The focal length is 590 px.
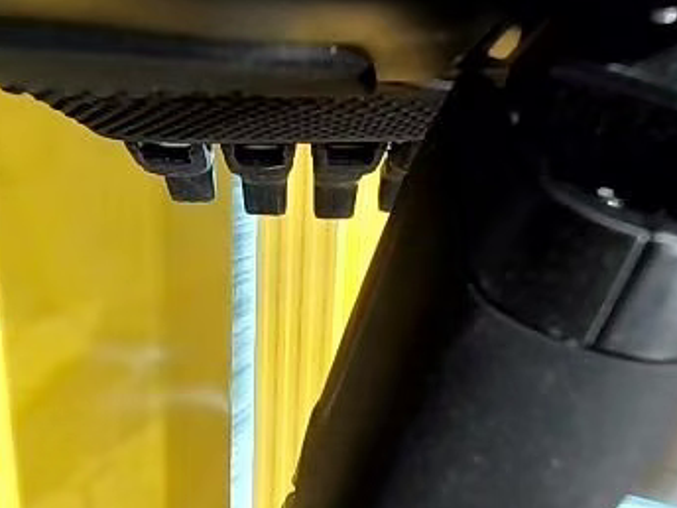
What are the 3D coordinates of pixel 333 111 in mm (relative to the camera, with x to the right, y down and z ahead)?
(-1, -17, 73)

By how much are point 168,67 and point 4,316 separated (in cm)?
53.1

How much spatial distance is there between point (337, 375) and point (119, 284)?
594mm

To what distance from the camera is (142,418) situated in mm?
678

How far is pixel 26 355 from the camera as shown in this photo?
21.00 inches

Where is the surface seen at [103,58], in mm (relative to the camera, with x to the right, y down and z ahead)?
(-24, -20, 59)

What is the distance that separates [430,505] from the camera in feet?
0.215

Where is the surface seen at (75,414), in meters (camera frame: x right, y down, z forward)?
(-0.267, 0.164, 0.593)

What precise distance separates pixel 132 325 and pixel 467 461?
0.632 meters

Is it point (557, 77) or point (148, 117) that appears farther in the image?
point (148, 117)

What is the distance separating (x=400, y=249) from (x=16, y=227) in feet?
1.747

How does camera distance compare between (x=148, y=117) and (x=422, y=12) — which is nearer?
(x=422, y=12)

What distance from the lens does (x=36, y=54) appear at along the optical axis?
58 mm

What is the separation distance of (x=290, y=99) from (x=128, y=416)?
2.175 feet

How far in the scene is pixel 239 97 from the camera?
0.073 meters

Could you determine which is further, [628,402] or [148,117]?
[148,117]

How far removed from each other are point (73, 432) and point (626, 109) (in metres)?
0.645

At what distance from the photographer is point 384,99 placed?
7.0 centimetres

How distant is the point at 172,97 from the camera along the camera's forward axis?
0.249ft

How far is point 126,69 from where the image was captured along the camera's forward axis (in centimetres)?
6.2

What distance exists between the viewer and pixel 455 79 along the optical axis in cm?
6.2
